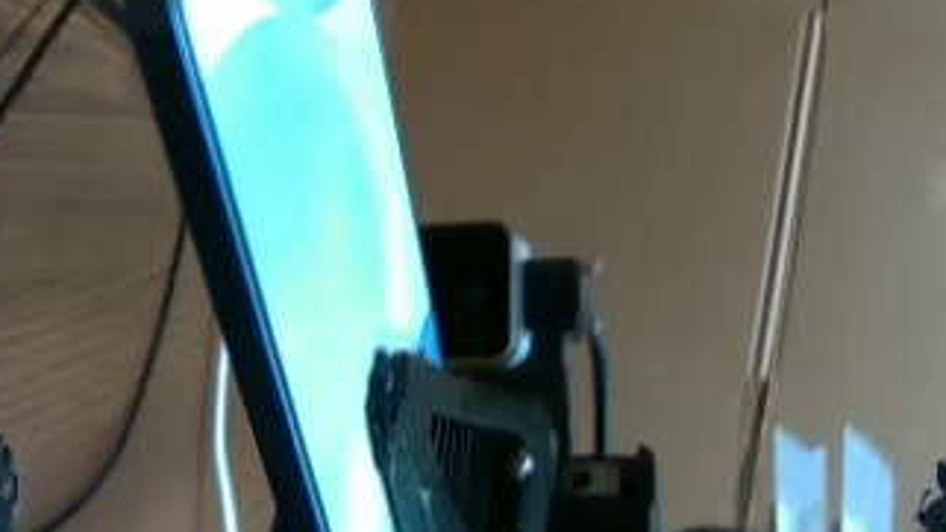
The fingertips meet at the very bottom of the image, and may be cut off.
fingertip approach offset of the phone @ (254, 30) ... 6.4 centimeters
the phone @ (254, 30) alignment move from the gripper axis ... left 3.2 centimeters, then up 3.1 centimeters
